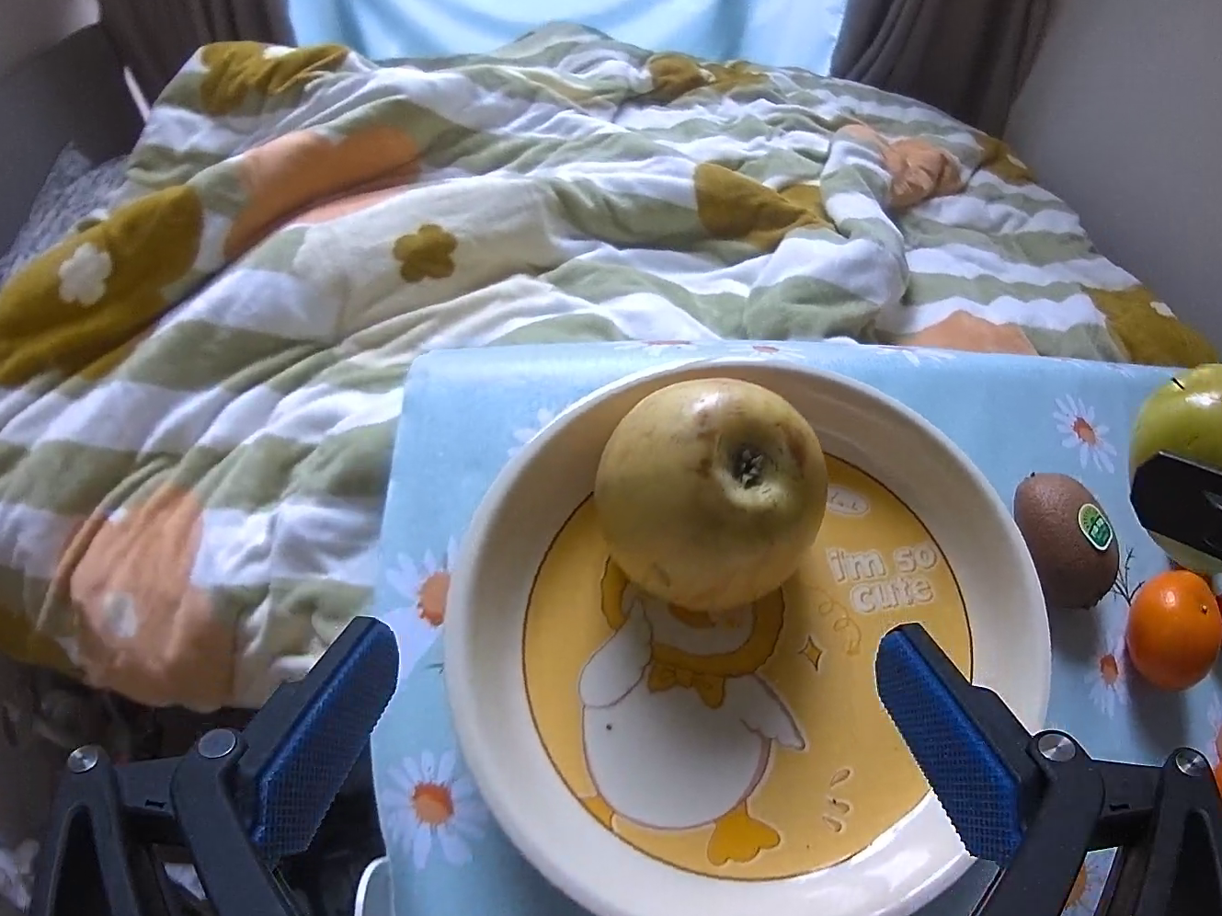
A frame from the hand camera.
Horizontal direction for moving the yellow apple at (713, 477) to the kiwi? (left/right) Right.
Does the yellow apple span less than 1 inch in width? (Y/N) N.
